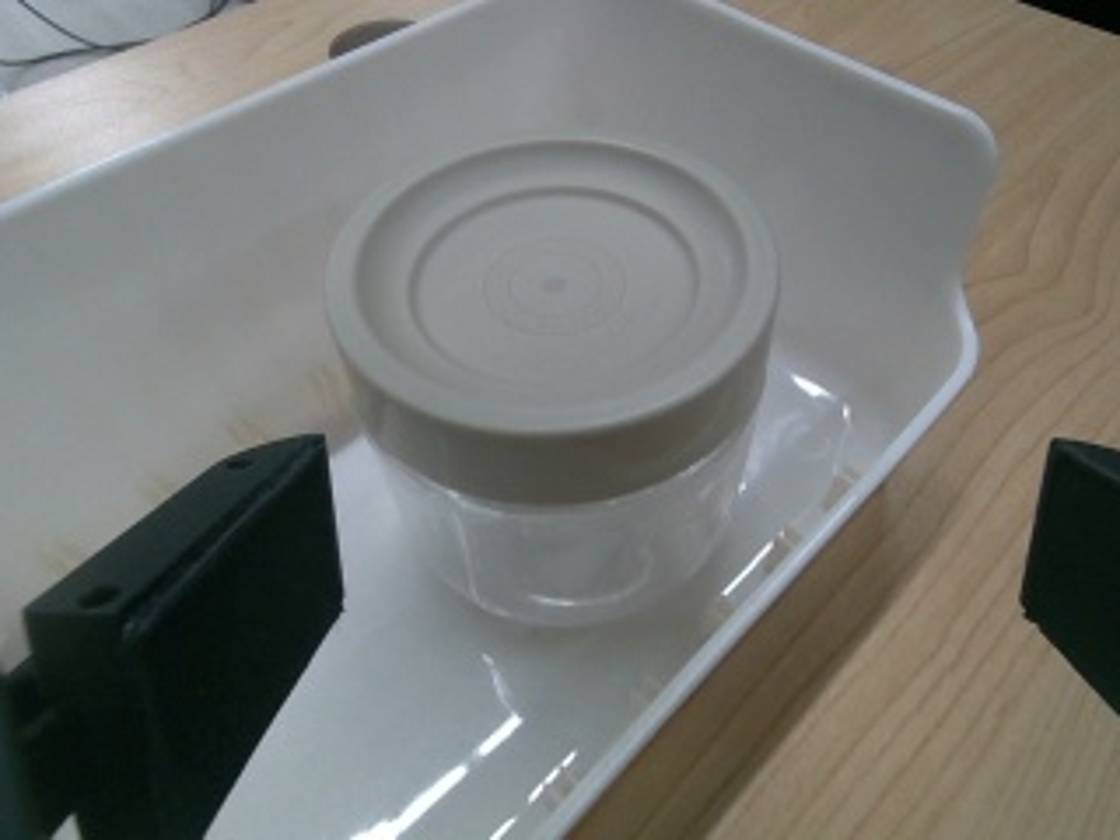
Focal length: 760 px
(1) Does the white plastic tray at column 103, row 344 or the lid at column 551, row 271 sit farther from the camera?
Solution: The white plastic tray.
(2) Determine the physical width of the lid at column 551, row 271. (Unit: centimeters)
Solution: ~7.2 centimeters.
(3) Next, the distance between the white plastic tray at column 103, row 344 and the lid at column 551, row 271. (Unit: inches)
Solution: ~4.1 inches.
